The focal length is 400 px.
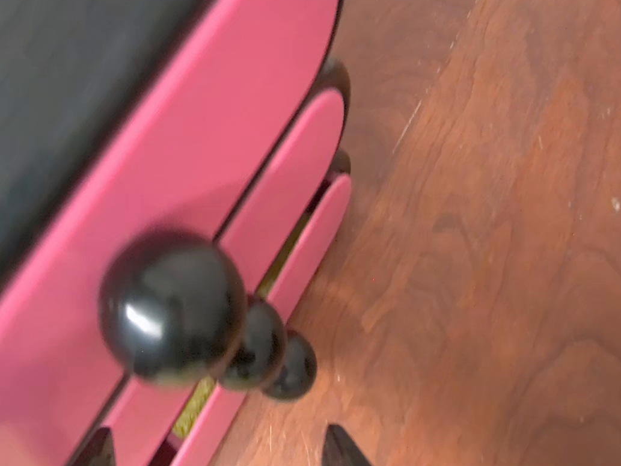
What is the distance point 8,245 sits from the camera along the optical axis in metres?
0.06

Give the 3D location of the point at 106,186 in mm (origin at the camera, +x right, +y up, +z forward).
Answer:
(-37, 8, 67)

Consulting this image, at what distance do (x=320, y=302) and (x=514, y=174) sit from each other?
0.396 ft

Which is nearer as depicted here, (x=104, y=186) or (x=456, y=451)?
(x=104, y=186)

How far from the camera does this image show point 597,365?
0.693 feet

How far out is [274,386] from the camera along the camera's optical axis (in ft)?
0.59

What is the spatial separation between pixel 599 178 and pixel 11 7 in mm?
262

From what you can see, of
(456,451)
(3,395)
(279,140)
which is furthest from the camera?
(456,451)

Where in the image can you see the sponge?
(195,406)

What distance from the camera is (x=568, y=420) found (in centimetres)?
20.5

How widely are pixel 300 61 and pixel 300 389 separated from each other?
131 millimetres

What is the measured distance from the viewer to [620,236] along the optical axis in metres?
0.23

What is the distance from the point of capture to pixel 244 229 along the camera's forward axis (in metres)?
0.12

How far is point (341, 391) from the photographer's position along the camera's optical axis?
0.693ft

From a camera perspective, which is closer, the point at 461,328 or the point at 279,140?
the point at 279,140

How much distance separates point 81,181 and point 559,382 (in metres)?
0.22

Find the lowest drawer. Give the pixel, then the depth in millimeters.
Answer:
(312, 234), 188 millimeters

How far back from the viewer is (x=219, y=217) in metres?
0.11

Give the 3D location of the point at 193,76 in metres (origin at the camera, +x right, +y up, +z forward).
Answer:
(-0.023, 0.028, 0.075)
